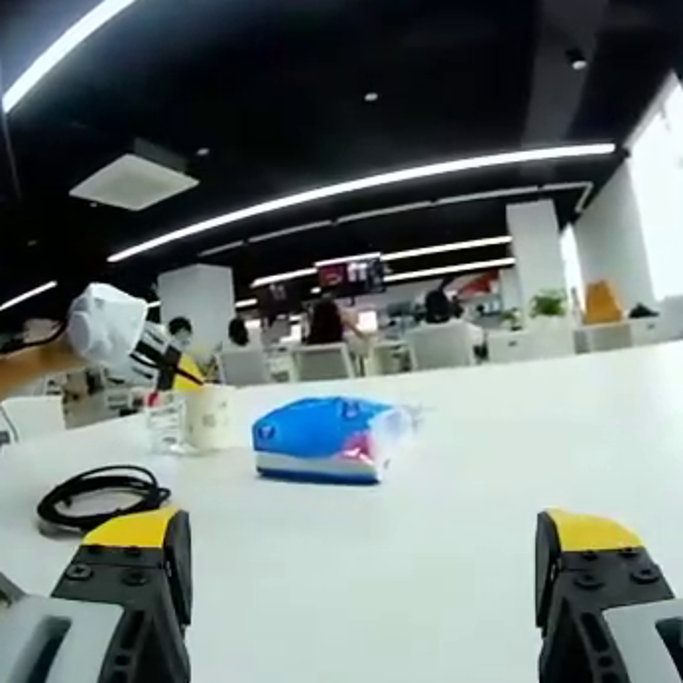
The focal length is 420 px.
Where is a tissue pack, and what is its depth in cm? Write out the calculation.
Position in the image: (327, 437)
Edge pixels: (252, 440), (400, 440)
Span in pixels = 400 - 252 = 148 px
Real span: about 14.6 cm
Distance from the camera = focal length * real span / span in pixels = 420 * 14.6 / 148 = 41.4 cm
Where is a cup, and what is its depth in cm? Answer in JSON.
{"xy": [209, 416], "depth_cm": 51.5}
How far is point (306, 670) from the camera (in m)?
0.126
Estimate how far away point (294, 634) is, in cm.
15.2
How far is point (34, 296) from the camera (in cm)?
505.3
